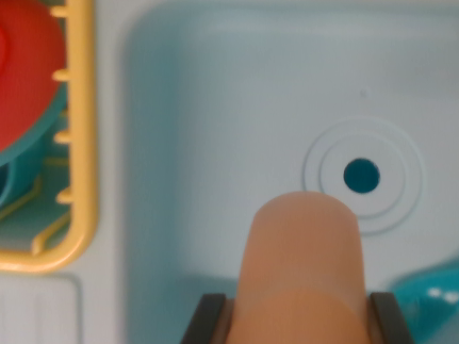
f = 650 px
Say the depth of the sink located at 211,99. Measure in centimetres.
32.2 centimetres

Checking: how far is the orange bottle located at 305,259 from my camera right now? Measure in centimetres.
13.1 centimetres

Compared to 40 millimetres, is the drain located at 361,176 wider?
no

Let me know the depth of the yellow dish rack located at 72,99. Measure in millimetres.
258 millimetres

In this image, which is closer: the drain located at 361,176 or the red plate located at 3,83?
the red plate

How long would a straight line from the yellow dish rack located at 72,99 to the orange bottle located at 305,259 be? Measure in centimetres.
15.9 centimetres

